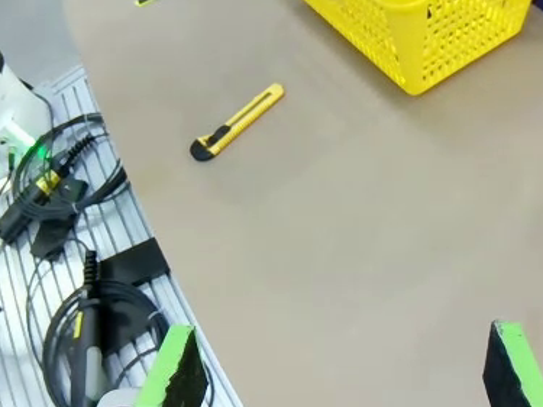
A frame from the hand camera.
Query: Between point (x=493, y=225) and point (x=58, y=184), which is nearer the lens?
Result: point (x=493, y=225)
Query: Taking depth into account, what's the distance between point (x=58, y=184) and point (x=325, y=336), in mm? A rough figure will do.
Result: That's roughly 464 millimetres.
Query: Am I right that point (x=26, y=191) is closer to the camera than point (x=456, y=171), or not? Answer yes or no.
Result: No
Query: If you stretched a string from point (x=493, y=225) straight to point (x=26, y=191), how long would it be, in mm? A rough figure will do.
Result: 640 millimetres or so.
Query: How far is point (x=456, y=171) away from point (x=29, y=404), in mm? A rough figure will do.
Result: That's roughly 607 millimetres.
